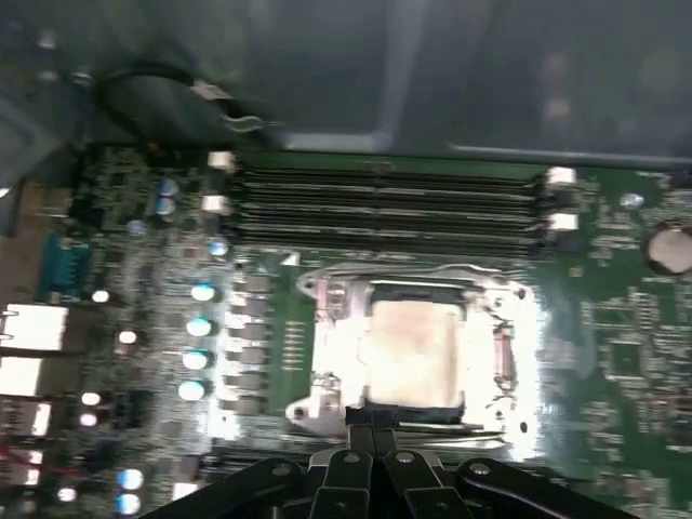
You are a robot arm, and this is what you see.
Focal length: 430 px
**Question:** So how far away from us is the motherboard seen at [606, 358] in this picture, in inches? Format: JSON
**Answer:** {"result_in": 7.3}

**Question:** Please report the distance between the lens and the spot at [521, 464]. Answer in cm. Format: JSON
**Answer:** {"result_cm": 17.7}

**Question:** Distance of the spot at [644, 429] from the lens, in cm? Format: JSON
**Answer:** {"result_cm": 18.0}

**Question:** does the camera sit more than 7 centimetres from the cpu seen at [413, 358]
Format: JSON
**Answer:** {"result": true}

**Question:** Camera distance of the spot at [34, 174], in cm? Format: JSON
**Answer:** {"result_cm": 17.6}

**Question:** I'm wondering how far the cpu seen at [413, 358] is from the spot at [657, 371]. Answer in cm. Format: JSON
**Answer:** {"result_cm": 10.8}

